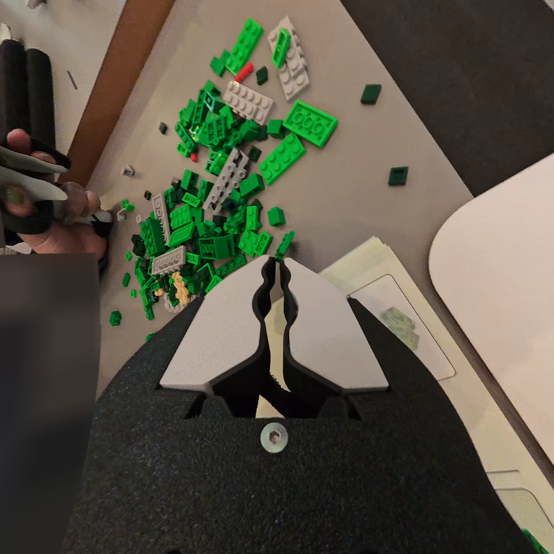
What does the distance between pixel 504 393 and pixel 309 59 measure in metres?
0.200

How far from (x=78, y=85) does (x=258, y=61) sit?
247 mm

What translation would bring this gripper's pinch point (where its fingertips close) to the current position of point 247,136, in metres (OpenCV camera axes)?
(-0.021, -0.088, 0.018)

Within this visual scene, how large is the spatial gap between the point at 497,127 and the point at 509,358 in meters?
0.095

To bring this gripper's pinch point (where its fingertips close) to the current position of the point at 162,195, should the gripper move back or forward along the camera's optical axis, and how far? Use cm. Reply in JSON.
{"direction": "forward", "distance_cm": 7.4}

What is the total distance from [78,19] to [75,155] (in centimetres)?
14.0

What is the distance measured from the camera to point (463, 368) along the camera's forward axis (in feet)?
0.339

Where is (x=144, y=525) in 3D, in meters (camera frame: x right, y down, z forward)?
(-0.022, 0.041, 0.038)

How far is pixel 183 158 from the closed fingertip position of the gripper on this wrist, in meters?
0.147

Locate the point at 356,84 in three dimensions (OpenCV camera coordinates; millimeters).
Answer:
(43, -104, 126)

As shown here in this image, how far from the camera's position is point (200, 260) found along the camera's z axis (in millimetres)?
193

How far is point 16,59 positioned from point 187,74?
0.292 meters

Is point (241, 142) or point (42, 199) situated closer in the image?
point (241, 142)

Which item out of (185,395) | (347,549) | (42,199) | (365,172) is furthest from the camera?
(42,199)

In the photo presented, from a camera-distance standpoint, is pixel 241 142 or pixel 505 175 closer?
pixel 505 175

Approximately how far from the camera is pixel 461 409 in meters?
0.102

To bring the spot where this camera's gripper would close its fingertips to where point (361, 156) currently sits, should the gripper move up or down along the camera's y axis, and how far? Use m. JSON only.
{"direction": "up", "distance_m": 0.056}

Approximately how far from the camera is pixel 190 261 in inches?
7.73

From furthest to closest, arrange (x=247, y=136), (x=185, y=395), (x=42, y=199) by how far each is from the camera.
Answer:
(x=42, y=199) > (x=247, y=136) > (x=185, y=395)

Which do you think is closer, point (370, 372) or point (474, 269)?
point (370, 372)

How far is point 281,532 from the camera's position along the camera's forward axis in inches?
1.49

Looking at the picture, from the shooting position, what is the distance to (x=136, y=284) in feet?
0.887

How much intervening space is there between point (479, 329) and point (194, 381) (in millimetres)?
115

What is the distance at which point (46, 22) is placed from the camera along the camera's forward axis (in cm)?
31.7

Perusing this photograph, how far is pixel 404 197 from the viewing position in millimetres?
116

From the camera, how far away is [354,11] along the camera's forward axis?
12.5cm

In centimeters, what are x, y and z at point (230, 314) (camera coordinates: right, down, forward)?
(-1.7, 1.4, 8.6)
